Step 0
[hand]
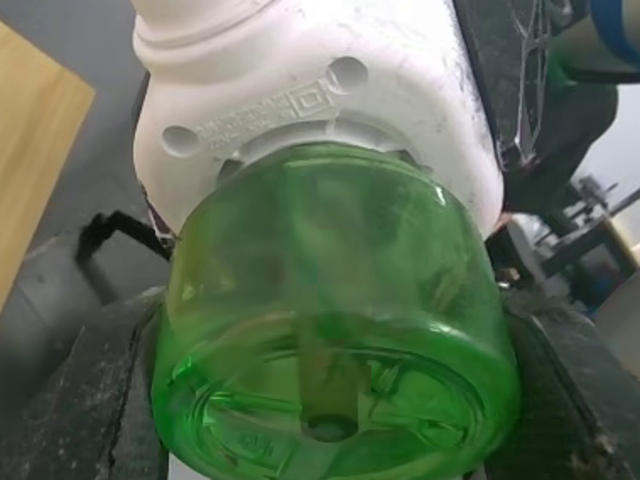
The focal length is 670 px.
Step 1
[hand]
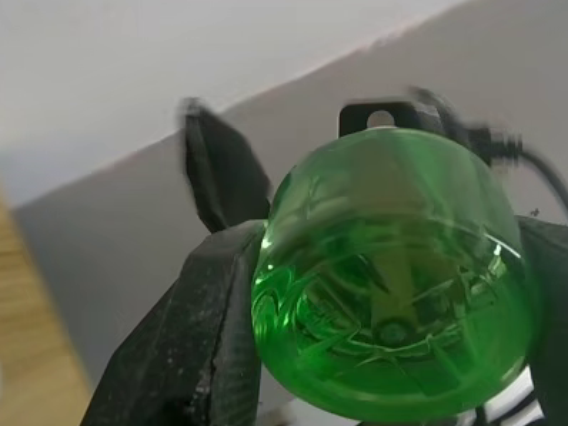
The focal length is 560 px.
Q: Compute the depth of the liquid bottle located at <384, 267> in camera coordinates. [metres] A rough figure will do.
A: 0.08 metres
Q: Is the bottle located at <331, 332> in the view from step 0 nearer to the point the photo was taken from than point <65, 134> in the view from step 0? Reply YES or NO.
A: YES
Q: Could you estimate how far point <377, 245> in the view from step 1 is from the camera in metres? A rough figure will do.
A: 0.08 metres
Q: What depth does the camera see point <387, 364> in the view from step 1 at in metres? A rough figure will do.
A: 0.09 metres
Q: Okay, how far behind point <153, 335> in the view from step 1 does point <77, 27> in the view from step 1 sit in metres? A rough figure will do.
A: 0.34 metres
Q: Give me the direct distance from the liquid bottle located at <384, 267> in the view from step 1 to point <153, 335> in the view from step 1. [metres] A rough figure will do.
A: 0.03 metres
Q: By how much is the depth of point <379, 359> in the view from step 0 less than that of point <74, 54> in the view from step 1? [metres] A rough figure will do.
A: 0.37 metres
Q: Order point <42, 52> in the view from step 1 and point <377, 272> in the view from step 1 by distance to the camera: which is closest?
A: point <377, 272> in the view from step 1
